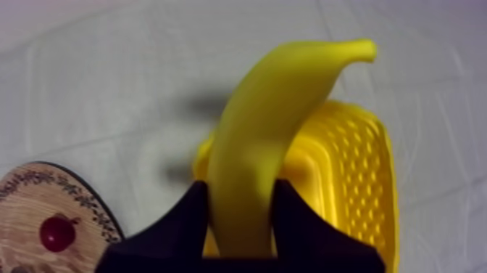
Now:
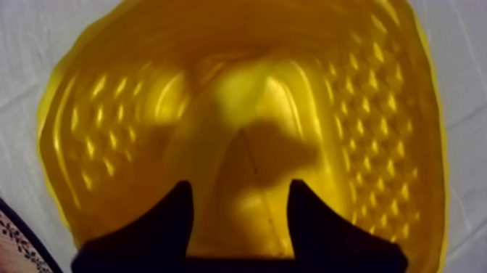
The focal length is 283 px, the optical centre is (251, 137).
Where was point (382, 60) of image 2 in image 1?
[370, 152]
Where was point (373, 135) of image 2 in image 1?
[362, 195]
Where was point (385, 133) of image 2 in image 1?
[369, 194]
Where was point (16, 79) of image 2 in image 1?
[137, 119]
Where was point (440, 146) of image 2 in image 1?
[393, 199]
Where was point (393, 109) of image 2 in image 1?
[374, 179]
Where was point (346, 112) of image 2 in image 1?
[349, 181]
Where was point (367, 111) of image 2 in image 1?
[360, 180]
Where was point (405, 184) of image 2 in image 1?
[378, 224]
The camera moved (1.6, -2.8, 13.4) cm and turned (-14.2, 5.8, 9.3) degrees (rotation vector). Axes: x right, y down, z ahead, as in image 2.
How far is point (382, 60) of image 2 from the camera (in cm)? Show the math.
In image 1: (370, 152)
Lens distortion: too large to triangulate
Depth by eye ~ 14.3 cm
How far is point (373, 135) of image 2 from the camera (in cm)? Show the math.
In image 1: (362, 195)
Lens distortion: too large to triangulate
Depth by eye ~ 17.5 cm
